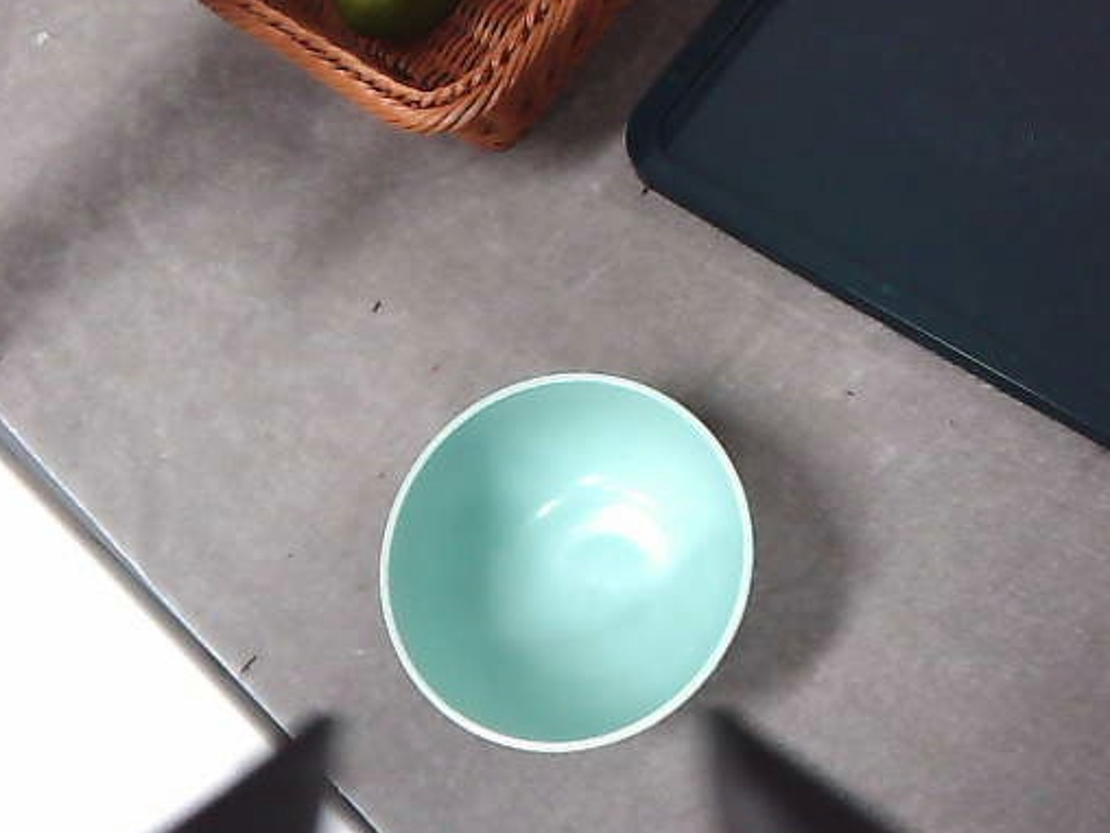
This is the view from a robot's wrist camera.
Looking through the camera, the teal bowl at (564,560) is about 0.36 metres away.
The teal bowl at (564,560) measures 0.12 metres across.
